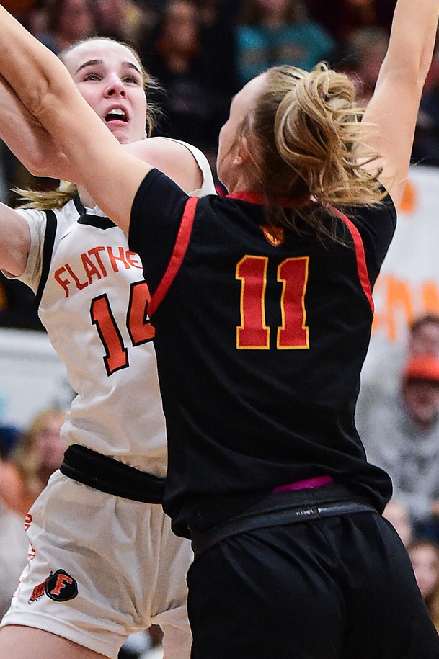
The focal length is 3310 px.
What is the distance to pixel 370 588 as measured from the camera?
599 cm

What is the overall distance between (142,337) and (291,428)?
1.33 m

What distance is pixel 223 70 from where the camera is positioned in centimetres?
2206

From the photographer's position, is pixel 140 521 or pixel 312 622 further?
pixel 140 521

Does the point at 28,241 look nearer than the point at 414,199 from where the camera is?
Yes

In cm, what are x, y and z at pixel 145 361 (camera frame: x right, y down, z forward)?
(-16, 7, 728)

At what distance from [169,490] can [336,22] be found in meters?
19.0

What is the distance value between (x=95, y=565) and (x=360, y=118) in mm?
1163

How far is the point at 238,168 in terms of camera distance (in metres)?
6.43

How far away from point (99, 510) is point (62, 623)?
292 millimetres

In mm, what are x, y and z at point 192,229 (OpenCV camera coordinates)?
(-49, -184, 6085)

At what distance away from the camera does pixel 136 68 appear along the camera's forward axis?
781 centimetres

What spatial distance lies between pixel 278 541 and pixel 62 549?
1610 millimetres

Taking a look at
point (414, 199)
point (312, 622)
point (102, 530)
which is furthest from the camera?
point (414, 199)

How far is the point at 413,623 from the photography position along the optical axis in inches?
239

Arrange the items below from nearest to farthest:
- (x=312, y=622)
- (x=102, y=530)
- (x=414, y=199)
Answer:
1. (x=312, y=622)
2. (x=102, y=530)
3. (x=414, y=199)

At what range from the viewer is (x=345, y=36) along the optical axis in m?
24.8

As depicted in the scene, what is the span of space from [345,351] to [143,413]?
1181 mm

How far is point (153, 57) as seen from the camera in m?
21.2

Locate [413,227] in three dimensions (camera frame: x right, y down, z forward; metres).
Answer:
(1.20, -0.63, 20.51)

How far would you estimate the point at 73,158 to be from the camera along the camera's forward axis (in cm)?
629

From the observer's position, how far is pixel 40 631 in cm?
728
